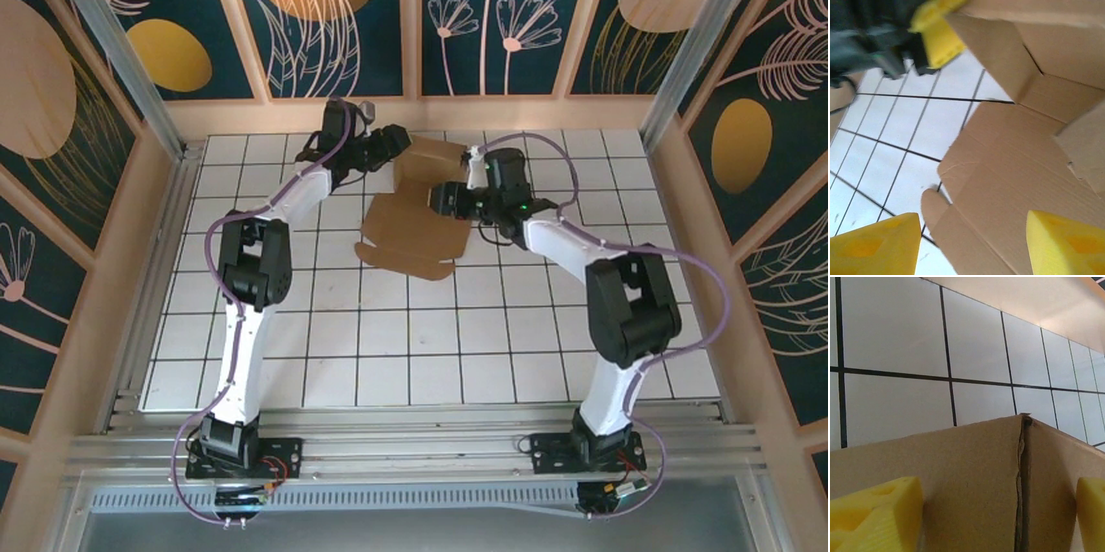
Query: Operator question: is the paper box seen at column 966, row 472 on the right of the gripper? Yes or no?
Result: no
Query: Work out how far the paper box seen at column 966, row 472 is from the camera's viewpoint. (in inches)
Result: 3.8 inches
